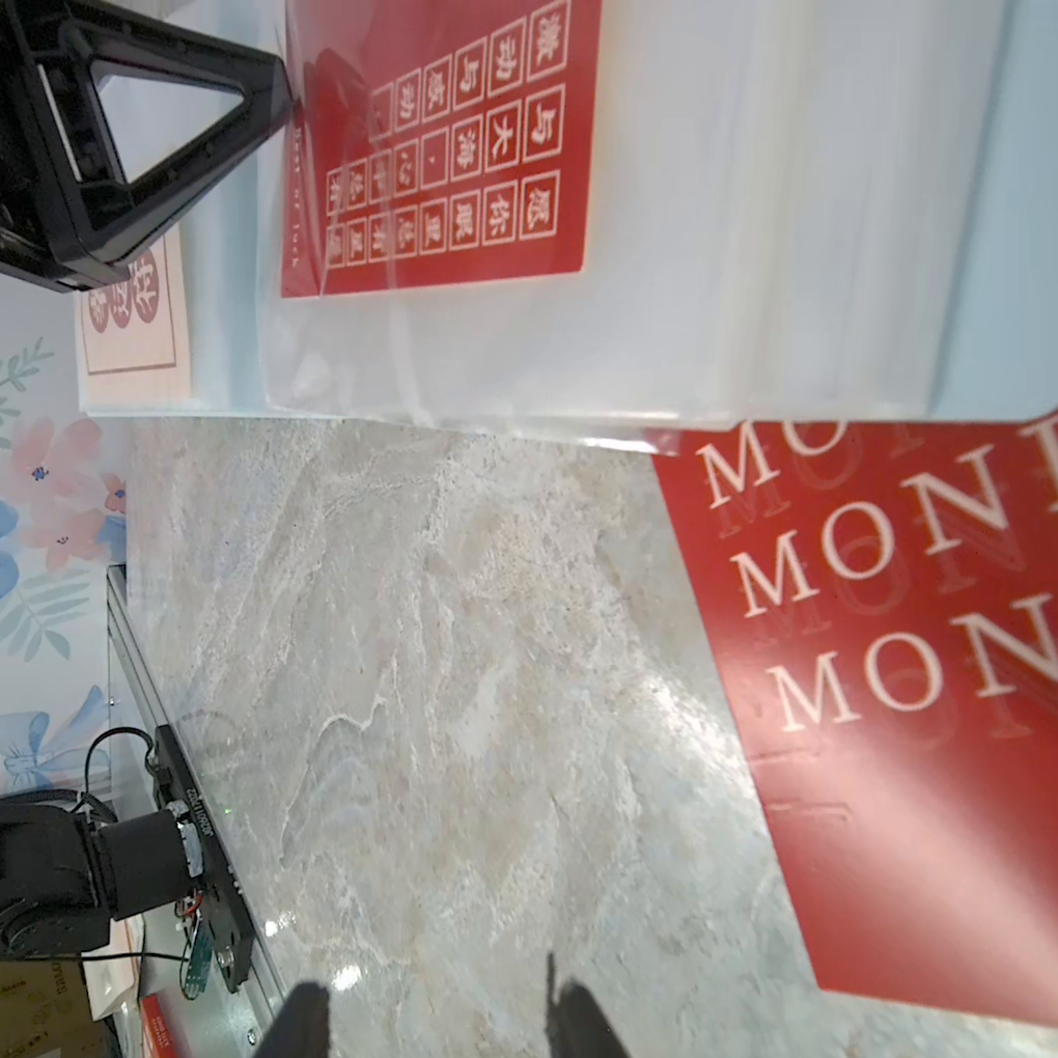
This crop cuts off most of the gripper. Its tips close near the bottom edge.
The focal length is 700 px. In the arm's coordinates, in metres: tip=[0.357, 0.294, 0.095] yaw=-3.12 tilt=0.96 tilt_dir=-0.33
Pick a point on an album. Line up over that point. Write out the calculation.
Album: at (1031, 271)
Spot straight below the gripper: (778, 843)
Error right in the image ≈ 0.032 m
Error up in the image ≈ 0.095 m
Image right, in the arm's axes = (cos(yaw), sin(yaw)) = (cos(-3.12), sin(-3.12)) = (-1.000, -0.022)
Image up, in the arm's axes = (-sin(yaw), cos(yaw)) = (0.022, -1.000)
Move = error right × image right + error up × image up = 0.032 × (-1.000, -0.022) + 0.095 × (0.022, -1.000) = (-0.030, -0.096) m
Goal = tip + move = (0.357, 0.294) + (-0.030, -0.096) = (0.327, 0.198) m
Length of the move = √((-0.030)² + (-0.096)²) = 0.101 m
Already lined up (within 0.02 m)? 0.101 ≥ 0.02, so no
